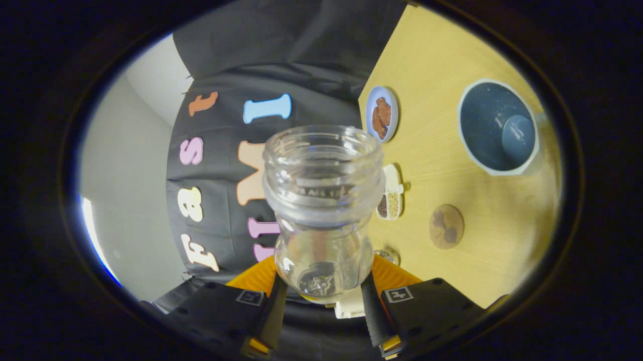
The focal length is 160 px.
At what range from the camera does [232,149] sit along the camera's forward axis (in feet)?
2.513

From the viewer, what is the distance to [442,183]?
0.765 ft

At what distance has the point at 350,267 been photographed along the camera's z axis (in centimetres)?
8.9

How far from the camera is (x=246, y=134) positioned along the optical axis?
0.774m

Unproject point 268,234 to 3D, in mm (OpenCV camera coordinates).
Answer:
(-291, 280, 769)

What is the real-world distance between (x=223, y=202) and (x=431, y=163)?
0.906m

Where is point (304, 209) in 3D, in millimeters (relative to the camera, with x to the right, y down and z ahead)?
(-9, 11, 66)

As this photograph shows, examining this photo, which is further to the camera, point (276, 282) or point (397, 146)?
point (397, 146)

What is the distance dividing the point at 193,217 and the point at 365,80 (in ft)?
4.517

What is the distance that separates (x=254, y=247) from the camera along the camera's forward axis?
76.3cm

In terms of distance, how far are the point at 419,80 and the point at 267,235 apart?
0.911 m

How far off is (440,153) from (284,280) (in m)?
0.305

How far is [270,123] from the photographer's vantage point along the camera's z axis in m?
0.787

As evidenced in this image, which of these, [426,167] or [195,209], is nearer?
[426,167]

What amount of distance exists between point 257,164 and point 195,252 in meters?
0.845

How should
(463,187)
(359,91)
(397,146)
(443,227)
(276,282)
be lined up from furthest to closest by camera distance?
(359,91) > (397,146) > (443,227) > (463,187) > (276,282)

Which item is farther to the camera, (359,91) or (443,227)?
(359,91)

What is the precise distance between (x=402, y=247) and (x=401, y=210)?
0.104 meters

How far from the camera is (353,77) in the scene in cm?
73.3

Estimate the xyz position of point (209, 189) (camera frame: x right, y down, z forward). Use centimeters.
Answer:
(-64.5, 1.9, 75.3)

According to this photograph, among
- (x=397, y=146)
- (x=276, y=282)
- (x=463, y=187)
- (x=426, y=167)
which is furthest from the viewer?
(x=397, y=146)

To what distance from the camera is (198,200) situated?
0.741m

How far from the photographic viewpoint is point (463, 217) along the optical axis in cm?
17.8
